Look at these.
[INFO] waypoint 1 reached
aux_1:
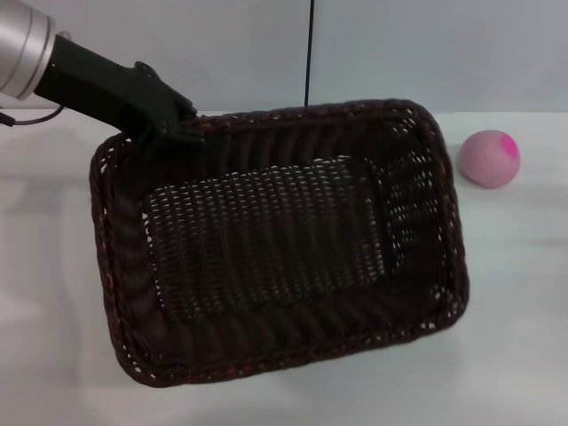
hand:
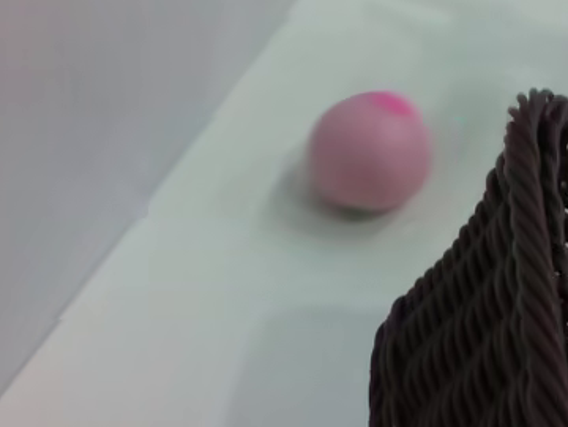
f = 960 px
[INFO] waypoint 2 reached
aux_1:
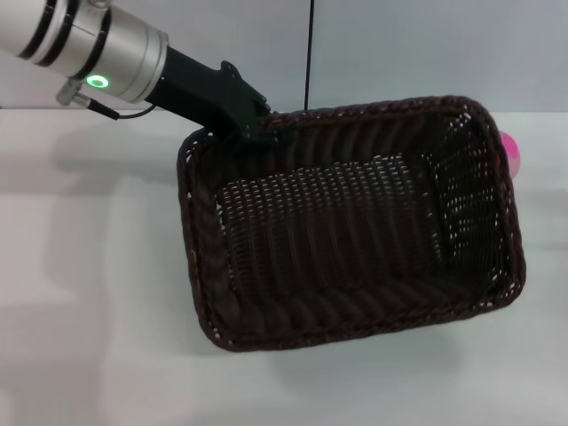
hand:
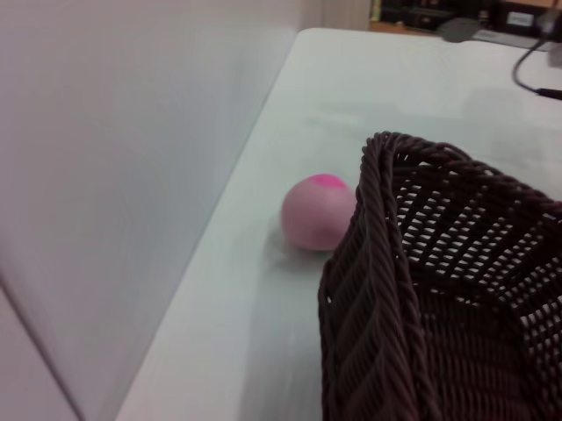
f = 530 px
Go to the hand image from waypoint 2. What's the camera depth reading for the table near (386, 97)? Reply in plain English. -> It's about 62.0 cm away.
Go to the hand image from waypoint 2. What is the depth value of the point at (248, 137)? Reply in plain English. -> Somewhere near 56.6 cm.
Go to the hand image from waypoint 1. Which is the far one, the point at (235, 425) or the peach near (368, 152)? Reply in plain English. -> The peach near (368, 152).
